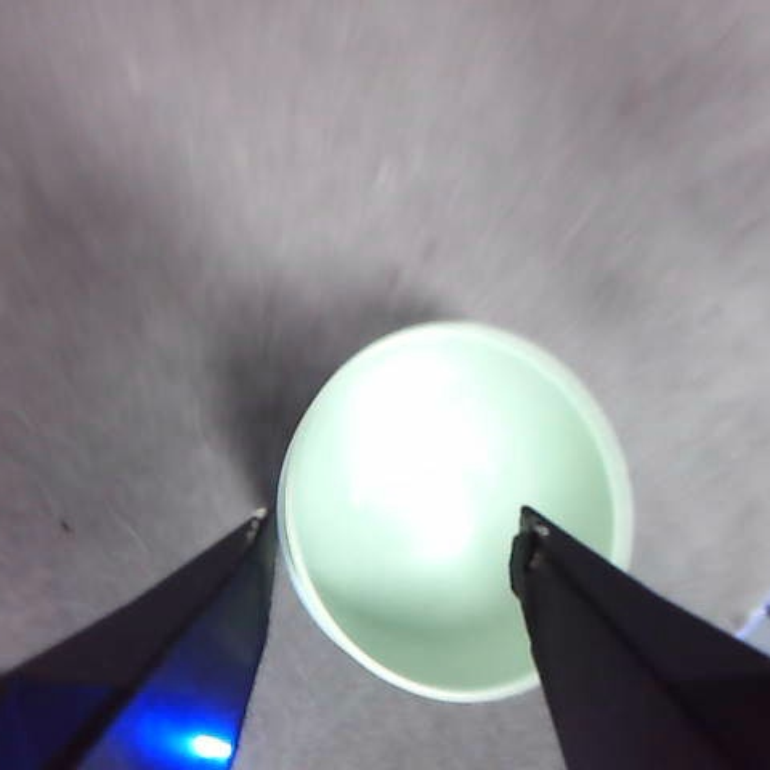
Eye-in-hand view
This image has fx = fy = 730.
Input: Must the jaws be moved left so they line up with the top green bowl at 453,506? Yes or no?
Output: no
Input: How far forward along the gripper's axis does the top green bowl at 453,506 sit relative to the gripper's fingertips? Use a full sentence.
Output: Ignoring sideways offset, the top green bowl at 453,506 is ahead of the fingertips along the gripper's pointing direction by 19.1 centimeters.
